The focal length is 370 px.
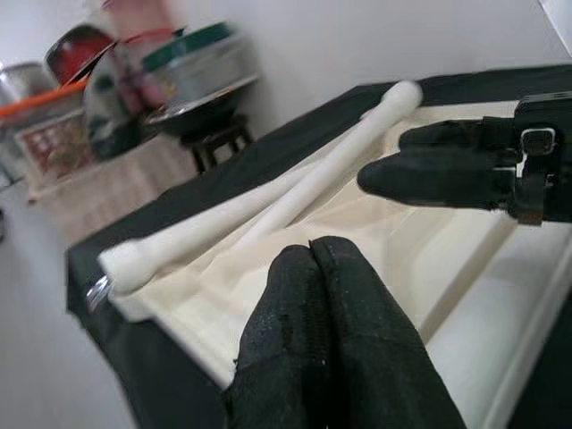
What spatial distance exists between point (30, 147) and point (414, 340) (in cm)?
135.5

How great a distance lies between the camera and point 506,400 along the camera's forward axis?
0.178 meters

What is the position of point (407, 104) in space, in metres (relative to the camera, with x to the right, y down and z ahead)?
(0.165, -0.155, 0.519)

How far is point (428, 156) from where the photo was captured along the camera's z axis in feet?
0.578

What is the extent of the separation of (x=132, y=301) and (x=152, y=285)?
0.026 metres

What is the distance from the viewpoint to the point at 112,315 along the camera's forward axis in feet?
1.320

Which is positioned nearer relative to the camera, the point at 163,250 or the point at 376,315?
the point at 376,315

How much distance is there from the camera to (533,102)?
180mm

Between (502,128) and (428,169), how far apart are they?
0.186 ft

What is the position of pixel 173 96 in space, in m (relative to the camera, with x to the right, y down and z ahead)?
(-0.370, -0.368, 1.146)

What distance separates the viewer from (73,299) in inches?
21.85

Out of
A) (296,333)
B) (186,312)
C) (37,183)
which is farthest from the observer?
(37,183)

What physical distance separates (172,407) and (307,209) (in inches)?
9.46

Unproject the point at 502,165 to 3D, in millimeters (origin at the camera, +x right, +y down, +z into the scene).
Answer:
(94, -21, 161)

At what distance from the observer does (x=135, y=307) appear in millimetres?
346

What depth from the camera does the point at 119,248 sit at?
13.90 inches

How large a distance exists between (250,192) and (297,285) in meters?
0.368

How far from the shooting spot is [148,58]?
3.517 feet

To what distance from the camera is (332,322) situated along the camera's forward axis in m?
0.068

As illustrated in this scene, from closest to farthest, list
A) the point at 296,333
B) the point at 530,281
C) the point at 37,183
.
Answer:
the point at 296,333 < the point at 530,281 < the point at 37,183

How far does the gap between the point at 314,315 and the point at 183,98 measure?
1.154 meters

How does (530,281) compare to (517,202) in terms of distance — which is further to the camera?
(530,281)

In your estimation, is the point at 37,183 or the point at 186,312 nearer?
the point at 186,312
